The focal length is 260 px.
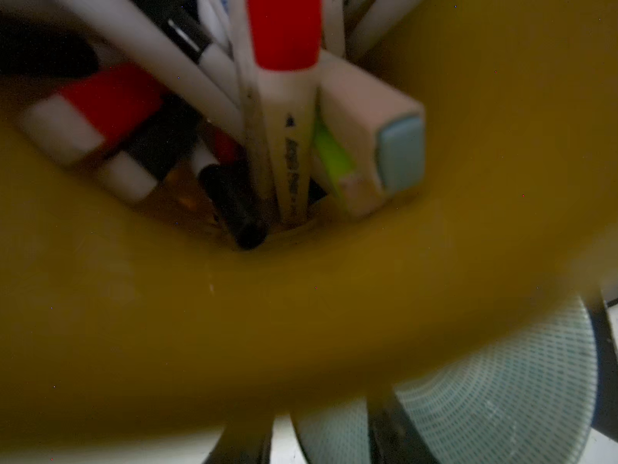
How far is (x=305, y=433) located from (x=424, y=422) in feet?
0.208

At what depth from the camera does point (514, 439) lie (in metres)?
0.101

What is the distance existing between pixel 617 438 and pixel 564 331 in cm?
7.2

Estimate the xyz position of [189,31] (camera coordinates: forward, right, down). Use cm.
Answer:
(6.5, -3.0, -4.7)

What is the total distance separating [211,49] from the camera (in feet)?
0.220

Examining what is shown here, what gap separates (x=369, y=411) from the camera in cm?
8.8

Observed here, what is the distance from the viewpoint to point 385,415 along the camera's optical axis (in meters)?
0.072

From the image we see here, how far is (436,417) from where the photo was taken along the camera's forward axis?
0.118 m

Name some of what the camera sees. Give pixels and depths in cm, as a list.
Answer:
- pale teal bowl [511, 381]: 10.9 cm

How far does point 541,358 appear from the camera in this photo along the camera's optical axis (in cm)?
10.3

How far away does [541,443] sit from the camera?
0.095m

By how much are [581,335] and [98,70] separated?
0.565ft

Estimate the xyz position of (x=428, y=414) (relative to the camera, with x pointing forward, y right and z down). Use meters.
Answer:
(0.119, 0.055, 0.078)

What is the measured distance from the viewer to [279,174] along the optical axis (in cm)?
7.4

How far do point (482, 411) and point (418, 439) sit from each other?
0.075 meters
